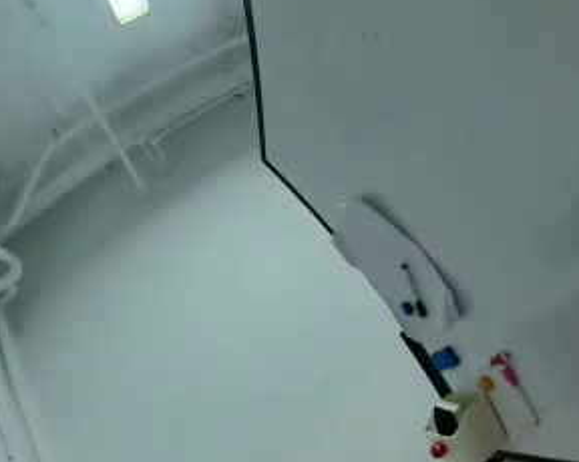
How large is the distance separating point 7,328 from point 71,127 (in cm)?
164.4

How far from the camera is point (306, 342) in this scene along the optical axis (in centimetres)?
174.2

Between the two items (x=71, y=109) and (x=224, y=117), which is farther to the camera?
(x=224, y=117)

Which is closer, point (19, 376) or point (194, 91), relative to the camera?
point (19, 376)

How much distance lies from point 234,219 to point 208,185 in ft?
1.34

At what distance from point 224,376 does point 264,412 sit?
313 mm

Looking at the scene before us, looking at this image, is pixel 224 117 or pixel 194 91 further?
pixel 224 117

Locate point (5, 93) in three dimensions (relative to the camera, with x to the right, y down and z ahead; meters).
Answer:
(-1.822, -1.137, 1.553)

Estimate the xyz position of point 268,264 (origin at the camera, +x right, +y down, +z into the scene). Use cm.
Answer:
(-13.3, 21.3, 202.4)

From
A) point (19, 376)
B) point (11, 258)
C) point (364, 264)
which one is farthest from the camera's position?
point (11, 258)

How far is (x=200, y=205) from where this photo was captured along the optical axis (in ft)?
7.50

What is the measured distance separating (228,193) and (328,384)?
1.52m

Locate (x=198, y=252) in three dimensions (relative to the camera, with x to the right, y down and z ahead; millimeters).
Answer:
(-619, 130, 2055)

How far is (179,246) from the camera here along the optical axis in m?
2.08

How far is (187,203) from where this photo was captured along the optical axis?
2293 mm

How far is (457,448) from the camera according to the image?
45.7 centimetres

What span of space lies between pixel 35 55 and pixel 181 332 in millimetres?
2160

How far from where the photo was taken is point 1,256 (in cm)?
146.3

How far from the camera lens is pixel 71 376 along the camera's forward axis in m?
1.47

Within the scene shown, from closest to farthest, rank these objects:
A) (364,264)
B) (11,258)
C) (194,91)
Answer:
(364,264) → (11,258) → (194,91)

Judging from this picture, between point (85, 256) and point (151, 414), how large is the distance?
1.35m

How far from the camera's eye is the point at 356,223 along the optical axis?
2.117ft

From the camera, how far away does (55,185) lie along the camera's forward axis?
6.637 ft
